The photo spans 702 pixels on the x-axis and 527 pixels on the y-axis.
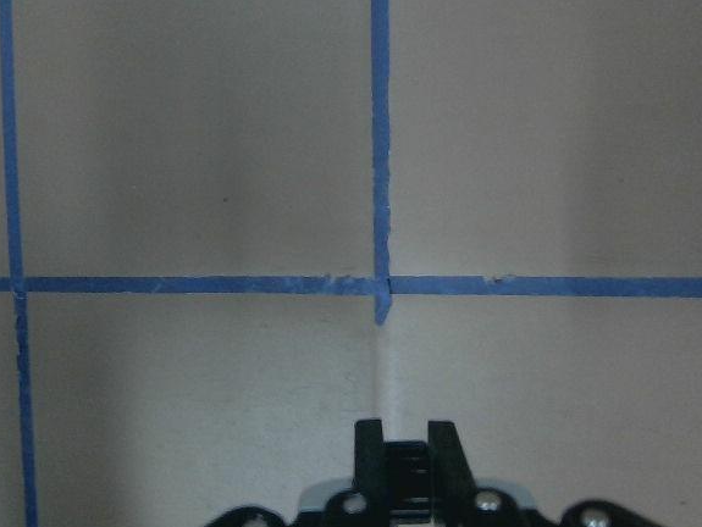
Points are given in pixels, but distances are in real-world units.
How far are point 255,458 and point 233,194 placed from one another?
0.157 metres

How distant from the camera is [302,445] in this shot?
0.334 meters

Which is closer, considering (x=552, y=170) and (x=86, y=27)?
(x=552, y=170)

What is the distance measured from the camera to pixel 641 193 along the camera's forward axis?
0.918 ft

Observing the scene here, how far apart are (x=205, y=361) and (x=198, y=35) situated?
19.4 cm

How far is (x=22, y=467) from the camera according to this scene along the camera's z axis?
0.385 m

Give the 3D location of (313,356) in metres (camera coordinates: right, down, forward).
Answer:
(-0.022, 0.054, 0.329)

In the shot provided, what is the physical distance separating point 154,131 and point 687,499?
1.168ft

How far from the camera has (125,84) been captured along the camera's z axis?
347mm

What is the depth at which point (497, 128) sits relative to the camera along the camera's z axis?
0.295 m

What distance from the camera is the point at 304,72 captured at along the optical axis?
31.9 centimetres

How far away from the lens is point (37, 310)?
1.227 feet

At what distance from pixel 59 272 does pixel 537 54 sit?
31.5cm

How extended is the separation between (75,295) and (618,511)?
0.345m

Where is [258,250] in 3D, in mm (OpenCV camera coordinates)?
(-54, -8, 333)

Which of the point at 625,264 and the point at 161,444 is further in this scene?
the point at 161,444

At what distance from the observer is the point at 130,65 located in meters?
0.345

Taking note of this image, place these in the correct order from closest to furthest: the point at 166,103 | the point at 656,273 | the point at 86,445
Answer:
the point at 656,273, the point at 166,103, the point at 86,445

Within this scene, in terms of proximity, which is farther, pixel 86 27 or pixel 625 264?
pixel 86 27

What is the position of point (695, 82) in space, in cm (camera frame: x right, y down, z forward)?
(16.8, -8.8, 27.0)

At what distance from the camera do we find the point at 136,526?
1.202 feet

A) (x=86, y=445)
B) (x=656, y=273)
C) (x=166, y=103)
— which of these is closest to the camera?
(x=656, y=273)

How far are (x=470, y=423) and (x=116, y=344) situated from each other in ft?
0.726
